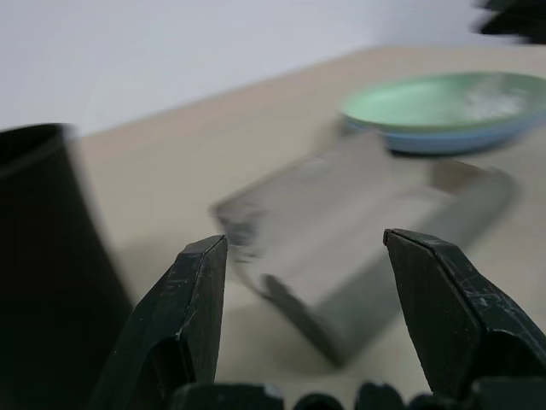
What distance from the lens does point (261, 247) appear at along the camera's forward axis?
19.3cm

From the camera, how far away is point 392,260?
106 millimetres

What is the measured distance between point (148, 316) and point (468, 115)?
351 millimetres

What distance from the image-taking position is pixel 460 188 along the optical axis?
0.23 metres

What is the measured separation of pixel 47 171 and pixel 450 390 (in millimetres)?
116

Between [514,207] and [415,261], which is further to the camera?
[514,207]

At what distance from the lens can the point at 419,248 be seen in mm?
84

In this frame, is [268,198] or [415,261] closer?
[415,261]

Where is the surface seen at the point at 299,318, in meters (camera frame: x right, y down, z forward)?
(0.012, 0.051, 0.153)

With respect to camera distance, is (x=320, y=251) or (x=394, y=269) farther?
(x=320, y=251)

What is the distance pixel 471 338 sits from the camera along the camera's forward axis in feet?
0.21

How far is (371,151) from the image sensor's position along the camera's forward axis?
229mm

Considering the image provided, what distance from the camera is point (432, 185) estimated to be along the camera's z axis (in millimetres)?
239

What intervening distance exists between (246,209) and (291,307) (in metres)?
0.06

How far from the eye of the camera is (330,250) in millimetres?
200

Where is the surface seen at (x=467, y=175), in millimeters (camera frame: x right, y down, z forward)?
(140, -23, 240)

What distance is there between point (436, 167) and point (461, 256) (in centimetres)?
20.0
